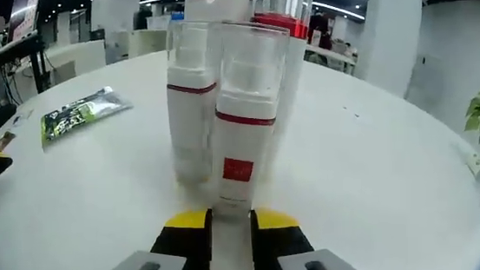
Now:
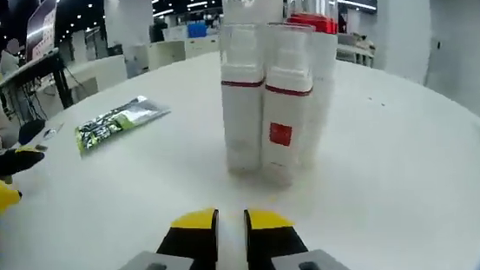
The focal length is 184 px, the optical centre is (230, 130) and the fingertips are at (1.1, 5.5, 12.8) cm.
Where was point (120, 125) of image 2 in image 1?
[83, 117]
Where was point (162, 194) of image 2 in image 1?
[114, 197]
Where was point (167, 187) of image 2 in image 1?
[120, 190]
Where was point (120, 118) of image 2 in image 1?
[83, 109]
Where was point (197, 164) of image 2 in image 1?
[151, 168]
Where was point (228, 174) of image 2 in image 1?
[177, 181]
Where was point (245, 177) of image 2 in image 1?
[195, 187]
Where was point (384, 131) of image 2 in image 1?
[355, 144]
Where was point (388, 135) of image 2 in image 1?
[358, 148]
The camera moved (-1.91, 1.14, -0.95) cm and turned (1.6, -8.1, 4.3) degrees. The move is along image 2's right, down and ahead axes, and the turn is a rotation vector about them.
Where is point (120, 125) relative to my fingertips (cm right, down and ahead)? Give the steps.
Match in image 1: (83, 117)
Lens distortion: too large to triangulate
Estimated depth ~ 25.0 cm
Right of the camera ~ -17.1 cm
Down from the camera ~ -0.8 cm
From the fingertips = (right, down, depth) - fingertips = (-17.1, -0.8, 25.0) - (1.1, 5.5, 12.8) = (-18.2, -6.3, 12.2) cm
Between the fingers? no
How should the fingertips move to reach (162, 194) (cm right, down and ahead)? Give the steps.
Match in image 1: (114, 197)
Lens distortion: too large to triangulate
Estimated depth ~ 15.3 cm
Right of the camera ~ -6.2 cm
Down from the camera ~ 5.8 cm
From the fingertips = (right, down, depth) - fingertips = (-6.2, 5.8, 15.3) - (1.1, 5.5, 12.8) = (-7.3, 0.3, 2.5) cm
Between the fingers? no
